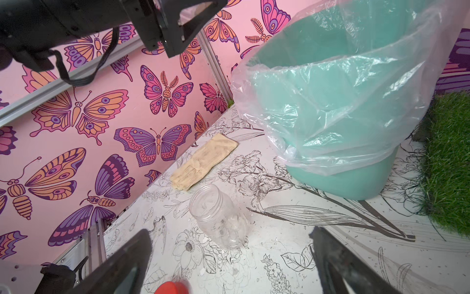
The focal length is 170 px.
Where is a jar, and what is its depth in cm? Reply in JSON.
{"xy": [221, 218], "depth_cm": 28.4}
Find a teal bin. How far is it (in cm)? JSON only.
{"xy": [335, 86], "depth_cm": 16.9}
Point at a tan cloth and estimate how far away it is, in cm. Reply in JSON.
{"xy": [217, 148], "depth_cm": 59.6}
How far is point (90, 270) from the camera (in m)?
0.453
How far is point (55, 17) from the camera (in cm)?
14.2
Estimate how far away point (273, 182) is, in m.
0.408
